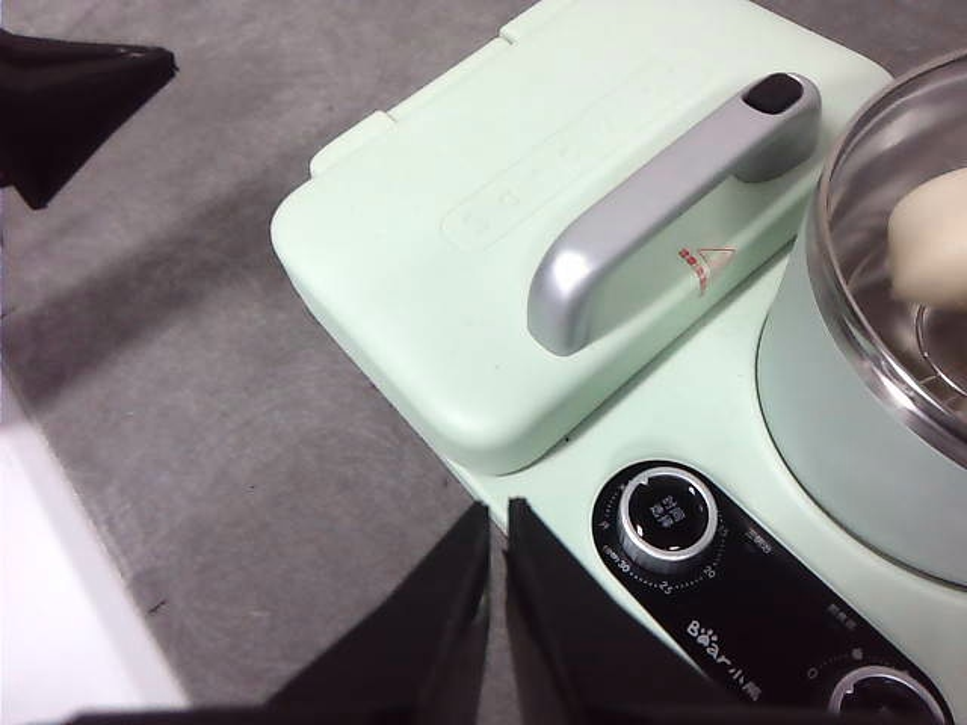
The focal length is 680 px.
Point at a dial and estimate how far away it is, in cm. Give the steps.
Pixel: (667, 509)
Edge pixels: (668, 465), (668, 573)
Size in pixels = 573 - 465 = 108 px
True size ≈ 3.6 cm
Distance = focal length × true size / size in pixels = 680 × 3.6 / 108 = 22.7 cm
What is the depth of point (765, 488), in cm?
25.2
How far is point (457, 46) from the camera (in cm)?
48.1
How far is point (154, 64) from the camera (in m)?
0.28
